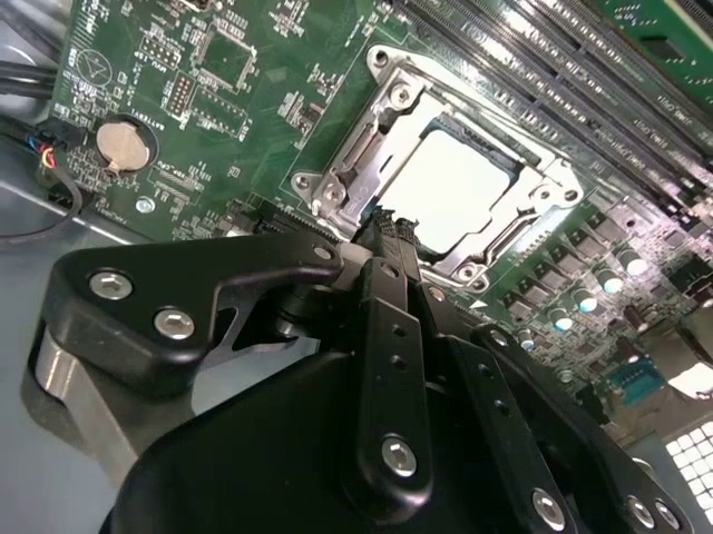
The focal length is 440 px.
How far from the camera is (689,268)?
19.5 centimetres

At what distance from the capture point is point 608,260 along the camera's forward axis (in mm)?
196

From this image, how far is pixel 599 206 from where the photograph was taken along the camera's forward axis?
18.1 centimetres

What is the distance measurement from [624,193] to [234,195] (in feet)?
0.52

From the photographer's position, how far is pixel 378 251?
13.6 cm

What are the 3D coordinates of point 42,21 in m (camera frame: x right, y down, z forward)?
(-0.116, -0.091, 0.163)

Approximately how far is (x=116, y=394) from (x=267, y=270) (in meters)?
0.04

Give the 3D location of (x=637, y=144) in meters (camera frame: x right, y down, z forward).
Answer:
(0.107, -0.046, 0.165)

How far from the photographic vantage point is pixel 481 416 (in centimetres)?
7.8

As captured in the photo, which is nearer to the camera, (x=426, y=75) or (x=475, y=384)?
(x=475, y=384)

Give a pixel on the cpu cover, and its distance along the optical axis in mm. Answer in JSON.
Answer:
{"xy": [535, 195], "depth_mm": 172}

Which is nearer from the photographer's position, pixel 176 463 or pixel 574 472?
pixel 176 463

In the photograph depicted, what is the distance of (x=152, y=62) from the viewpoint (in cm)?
15.6

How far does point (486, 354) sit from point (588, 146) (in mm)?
110

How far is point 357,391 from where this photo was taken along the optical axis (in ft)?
0.24

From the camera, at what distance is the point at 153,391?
0.07m

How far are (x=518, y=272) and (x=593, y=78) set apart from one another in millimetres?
85
